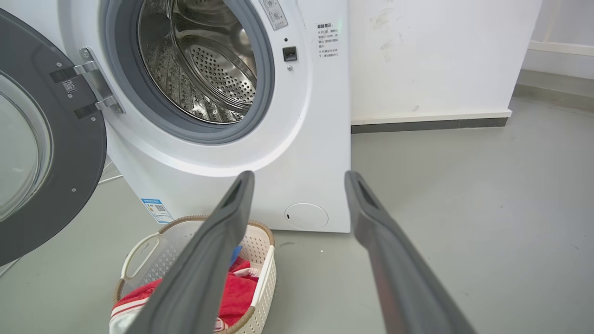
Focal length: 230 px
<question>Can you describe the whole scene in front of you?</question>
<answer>I see a white front-loading washing machine with its round door swung open, showing an empty-looking metal drum. On the grey floor in front of it is a light-coloured basket with red and white fabric inside. Pale surfaces stand behind and to the right, and my two gripper fingers reach in from the bottom.</answer>
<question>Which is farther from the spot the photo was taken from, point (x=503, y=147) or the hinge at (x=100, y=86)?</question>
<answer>point (x=503, y=147)</answer>
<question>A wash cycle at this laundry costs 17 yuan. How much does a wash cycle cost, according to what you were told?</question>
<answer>A wash cycle costs 17 yuan.</answer>
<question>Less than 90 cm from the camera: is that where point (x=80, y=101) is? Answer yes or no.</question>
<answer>yes</answer>
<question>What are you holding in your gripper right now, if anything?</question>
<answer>I'm not holding anything; my gripper fingers are open with nothing between them.</answer>
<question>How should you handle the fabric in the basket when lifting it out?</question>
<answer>I should pinch a fold of the fabric firmly and lift it slowly so it doesn't snag on the basket.</answer>
